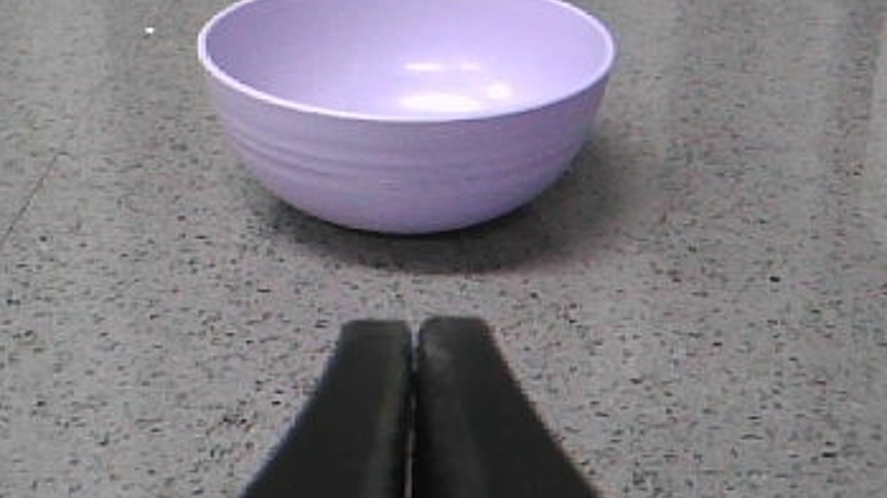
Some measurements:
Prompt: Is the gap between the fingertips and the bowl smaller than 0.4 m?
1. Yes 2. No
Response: 1

